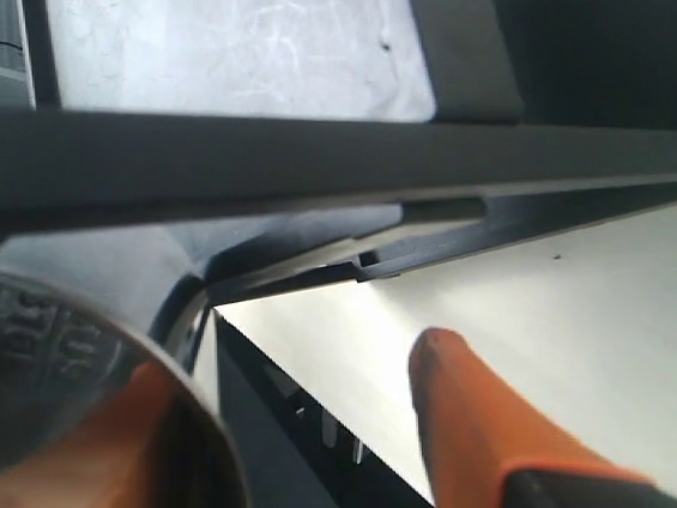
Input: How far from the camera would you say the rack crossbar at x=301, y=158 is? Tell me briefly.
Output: 7.5 cm from the camera.
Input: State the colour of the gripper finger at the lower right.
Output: The gripper finger at the lower right is orange.
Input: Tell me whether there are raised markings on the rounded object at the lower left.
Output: Yes, the rounded object at the lower left has raised markings on it.
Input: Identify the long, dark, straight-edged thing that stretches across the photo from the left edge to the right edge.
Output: It is a bar that looks like part of a frame or rack.
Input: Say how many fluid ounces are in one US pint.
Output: There are 16 US fluid ounces in one US pint.
